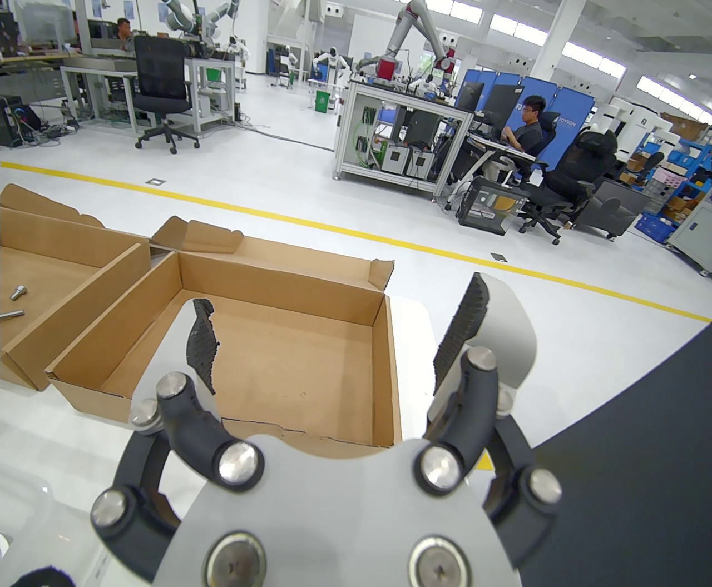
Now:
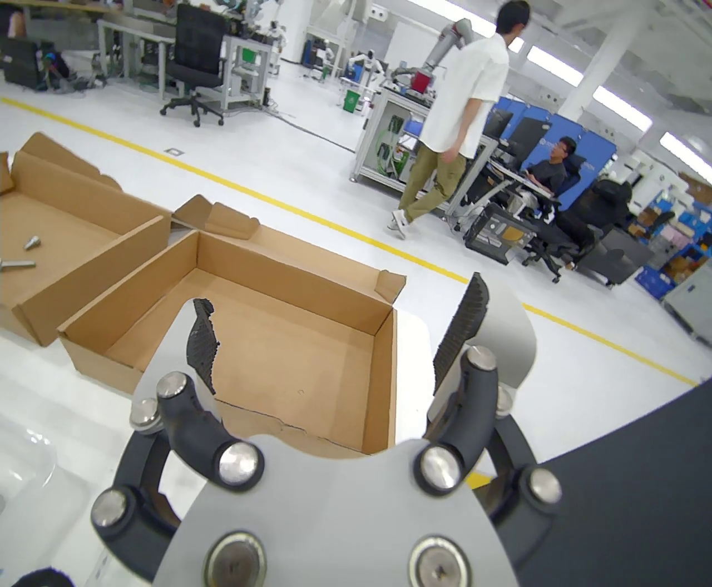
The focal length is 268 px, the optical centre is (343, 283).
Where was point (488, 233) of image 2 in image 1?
[480, 206]
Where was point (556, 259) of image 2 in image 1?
[553, 220]
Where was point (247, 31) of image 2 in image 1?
[207, 51]
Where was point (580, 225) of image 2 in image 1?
[570, 182]
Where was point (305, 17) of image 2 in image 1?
[263, 27]
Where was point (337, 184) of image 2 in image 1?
[321, 185]
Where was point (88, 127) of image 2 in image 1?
[67, 173]
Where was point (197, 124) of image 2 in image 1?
[173, 151]
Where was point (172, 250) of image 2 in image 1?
[153, 275]
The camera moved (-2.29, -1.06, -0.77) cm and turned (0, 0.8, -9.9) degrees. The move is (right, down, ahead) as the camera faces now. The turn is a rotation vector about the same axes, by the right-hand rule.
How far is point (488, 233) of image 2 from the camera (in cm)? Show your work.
Match in image 1: (480, 206)
Lens distortion: small
Corrected for the turn = (480, 206) rotated by (0, -0.8, 9.9) degrees = (486, 231)
Parallax in x = 486 - 488 = -2 px, too small to triangulate
Depth by eye ≈ 242.3 cm
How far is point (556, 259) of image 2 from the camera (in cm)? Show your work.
Match in image 1: (553, 220)
Lens distortion: too large to triangulate
Depth by eye ≈ 295.4 cm
